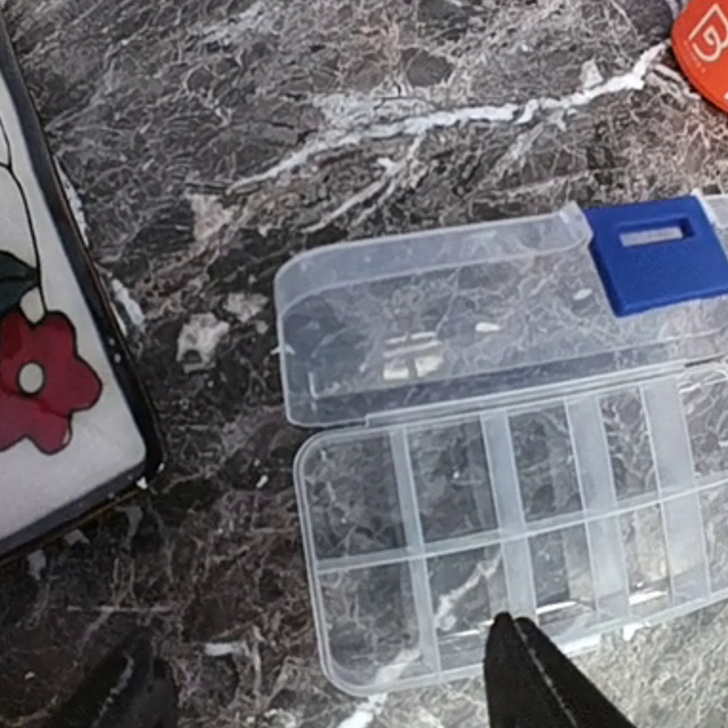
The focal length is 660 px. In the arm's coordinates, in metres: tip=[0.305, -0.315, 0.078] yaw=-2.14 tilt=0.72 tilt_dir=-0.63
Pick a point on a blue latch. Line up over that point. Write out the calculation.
Blue latch: at (658, 250)
Going straight down, the gripper lands at: (318, 600)
Error right in the image ≈ 0.054 m
Error up in the image ≈ 0.062 m
Image right, in the arm's axes = (cos(yaw), sin(yaw)) = (cos(-2.14), sin(-2.14)) = (-0.539, -0.842)
Image up, in the arm's axes = (-sin(yaw), cos(yaw)) = (0.842, -0.539)
Move = error right × image right + error up × image up = 0.054 × (-0.539, -0.842) + 0.062 × (0.842, -0.539) = (0.023, -0.079) m
Target = tip + move = (0.305, -0.315) + (0.023, -0.079) = (0.328, -0.394) m
Distance to move = √(0.023² + (-0.079)²) = 0.082 m
Already lined up (within 0.02 m)? 0.082 ≥ 0.02, so no
